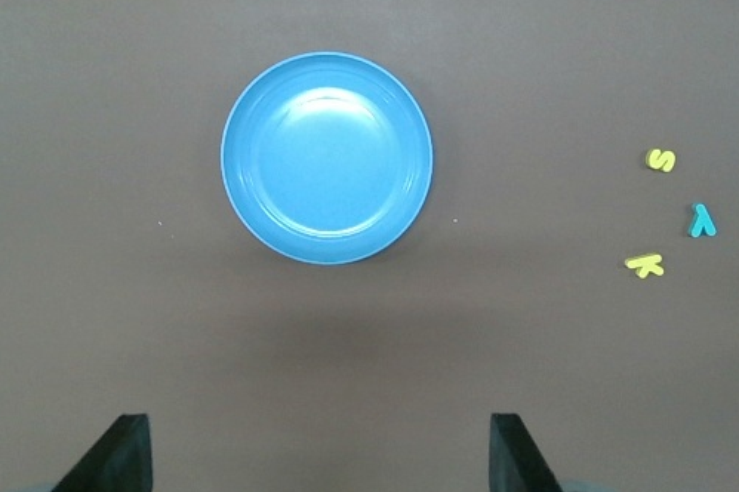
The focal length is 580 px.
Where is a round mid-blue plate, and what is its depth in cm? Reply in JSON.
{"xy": [326, 137], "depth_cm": 55.0}
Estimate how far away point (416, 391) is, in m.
0.59
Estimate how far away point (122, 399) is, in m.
0.60
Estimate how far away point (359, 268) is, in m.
0.57
